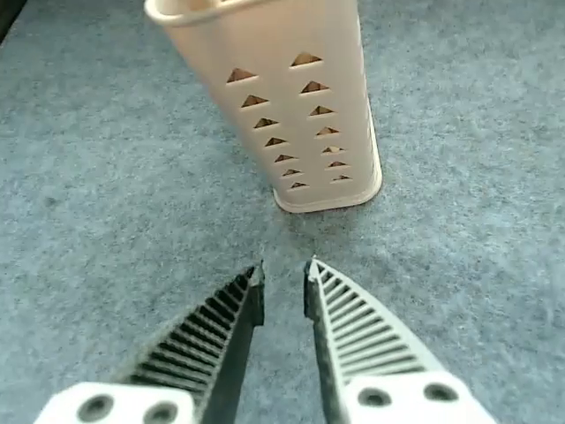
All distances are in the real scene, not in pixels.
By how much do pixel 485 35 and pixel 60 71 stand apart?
358 millimetres

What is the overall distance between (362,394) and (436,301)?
151 mm

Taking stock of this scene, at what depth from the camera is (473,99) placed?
0.25 metres

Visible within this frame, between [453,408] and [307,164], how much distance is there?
0.512ft

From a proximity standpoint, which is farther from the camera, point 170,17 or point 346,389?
point 170,17

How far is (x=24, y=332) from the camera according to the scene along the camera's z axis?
272 mm

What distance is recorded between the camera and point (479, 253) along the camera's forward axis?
0.701 ft

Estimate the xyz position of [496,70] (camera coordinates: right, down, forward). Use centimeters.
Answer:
(13.7, -9.0, 25.4)

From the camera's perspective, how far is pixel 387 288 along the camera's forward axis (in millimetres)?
219

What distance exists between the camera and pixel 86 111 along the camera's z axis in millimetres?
342

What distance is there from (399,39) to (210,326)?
0.846ft

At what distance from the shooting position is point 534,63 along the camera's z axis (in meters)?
0.25

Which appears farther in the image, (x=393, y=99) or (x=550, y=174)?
(x=393, y=99)

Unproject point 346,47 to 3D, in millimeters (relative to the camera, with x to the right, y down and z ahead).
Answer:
(24, -62, 150)

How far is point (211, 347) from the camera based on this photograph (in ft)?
0.31

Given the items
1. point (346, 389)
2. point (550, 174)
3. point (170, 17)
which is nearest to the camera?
point (346, 389)

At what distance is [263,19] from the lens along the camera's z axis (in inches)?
5.31
